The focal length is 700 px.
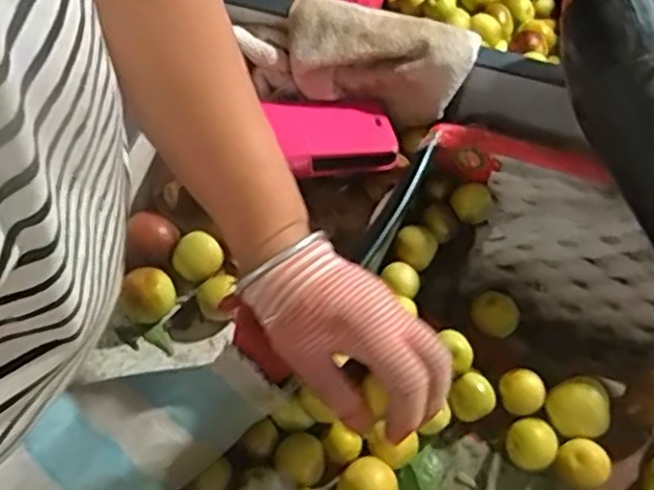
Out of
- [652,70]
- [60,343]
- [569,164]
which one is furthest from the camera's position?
[569,164]

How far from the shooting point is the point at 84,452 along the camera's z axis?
0.409 m

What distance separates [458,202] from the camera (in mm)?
565

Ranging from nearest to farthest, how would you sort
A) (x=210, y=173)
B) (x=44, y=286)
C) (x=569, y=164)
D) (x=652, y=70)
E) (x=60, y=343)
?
(x=44, y=286)
(x=60, y=343)
(x=210, y=173)
(x=652, y=70)
(x=569, y=164)

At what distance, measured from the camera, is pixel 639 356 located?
599 millimetres

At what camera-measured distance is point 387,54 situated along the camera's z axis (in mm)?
569

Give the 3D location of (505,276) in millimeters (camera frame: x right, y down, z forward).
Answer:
(151, 27, 592)

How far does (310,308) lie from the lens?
15.35 inches

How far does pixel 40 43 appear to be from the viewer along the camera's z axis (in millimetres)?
244

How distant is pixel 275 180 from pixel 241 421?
15.1 cm

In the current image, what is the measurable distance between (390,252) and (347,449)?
0.518ft

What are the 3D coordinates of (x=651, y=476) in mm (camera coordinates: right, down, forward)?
(221, 158, 477)

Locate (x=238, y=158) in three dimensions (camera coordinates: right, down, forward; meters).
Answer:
(-0.051, -0.050, 0.403)

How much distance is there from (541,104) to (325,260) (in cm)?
26.3

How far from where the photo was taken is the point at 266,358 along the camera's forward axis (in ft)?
1.451

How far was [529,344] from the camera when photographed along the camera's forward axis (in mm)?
605

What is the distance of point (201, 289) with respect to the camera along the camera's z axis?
530mm

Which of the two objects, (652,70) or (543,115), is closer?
(652,70)

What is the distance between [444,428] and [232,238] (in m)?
0.213

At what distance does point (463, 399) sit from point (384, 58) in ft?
0.908

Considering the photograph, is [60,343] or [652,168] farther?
[652,168]

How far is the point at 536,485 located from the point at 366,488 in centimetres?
12.8

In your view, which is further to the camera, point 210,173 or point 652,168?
point 652,168
